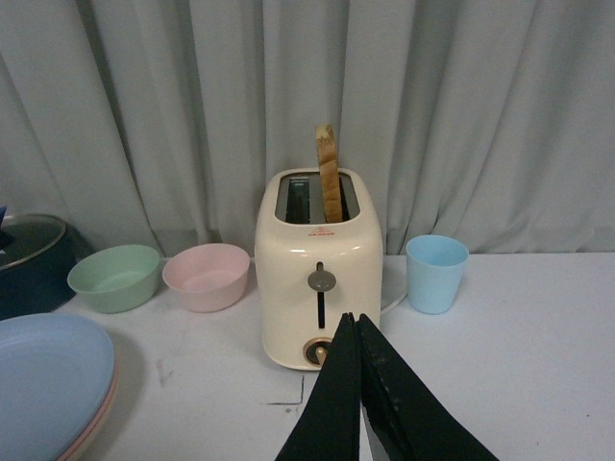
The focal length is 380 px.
### Estimate the real-world distance between the spot at pixel (60,216) and the spot at pixel (316,350). Answer in m.
Measured in 3D, the distance from the spot at pixel (60,216) to the spot at pixel (316,350) is 0.458 m.

### Report the depth value at the spot at pixel (494,96). Answer in m.
The spot at pixel (494,96) has a depth from the camera of 0.458 m.

### what is distance between the spot at pixel (494,96) and the spot at pixel (394,254)
Answer in m.
In the real scene, the spot at pixel (494,96) and the spot at pixel (394,254) are separated by 0.267 m, point to point.

### I'd like to know how much farther the spot at pixel (394,254) is than the spot at pixel (237,177) from where the camera is. Answer in m.
Behind the spot at pixel (237,177), at a greater camera distance, sits the spot at pixel (394,254), by 0.094 m.

### From this vantage point, how far off is the spot at pixel (424,333) (m)?
The range from the camera to the spot at pixel (424,333) is 0.469 m.

